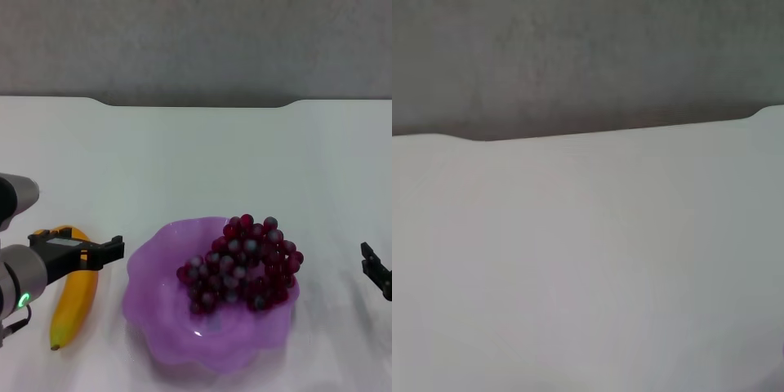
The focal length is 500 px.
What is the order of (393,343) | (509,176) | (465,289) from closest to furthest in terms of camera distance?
1. (393,343)
2. (465,289)
3. (509,176)

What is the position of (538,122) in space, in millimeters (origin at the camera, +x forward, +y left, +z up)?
(518, 51, 77)

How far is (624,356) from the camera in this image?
1.013 feet

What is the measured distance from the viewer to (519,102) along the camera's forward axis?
498mm

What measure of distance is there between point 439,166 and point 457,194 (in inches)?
1.74

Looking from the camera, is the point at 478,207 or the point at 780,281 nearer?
the point at 780,281

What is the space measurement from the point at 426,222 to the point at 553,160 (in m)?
0.137

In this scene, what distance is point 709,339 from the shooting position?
12.76 inches

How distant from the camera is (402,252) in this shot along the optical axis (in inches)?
14.25

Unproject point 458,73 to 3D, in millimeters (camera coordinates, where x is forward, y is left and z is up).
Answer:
(462, 120, 114)

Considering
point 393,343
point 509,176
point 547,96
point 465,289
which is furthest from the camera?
point 547,96

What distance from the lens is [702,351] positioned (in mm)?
316

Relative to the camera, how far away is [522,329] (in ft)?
1.042

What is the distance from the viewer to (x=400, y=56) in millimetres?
438

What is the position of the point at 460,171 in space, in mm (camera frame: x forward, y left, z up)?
(445, 114, 22)

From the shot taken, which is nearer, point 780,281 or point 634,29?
point 780,281

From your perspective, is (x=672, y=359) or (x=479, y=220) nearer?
(x=672, y=359)

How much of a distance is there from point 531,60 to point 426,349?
284 mm

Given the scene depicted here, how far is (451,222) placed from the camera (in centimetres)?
39.2

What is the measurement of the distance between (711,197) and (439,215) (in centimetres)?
23.5

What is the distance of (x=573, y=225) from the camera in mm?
402

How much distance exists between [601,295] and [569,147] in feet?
0.631

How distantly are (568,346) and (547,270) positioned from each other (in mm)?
65
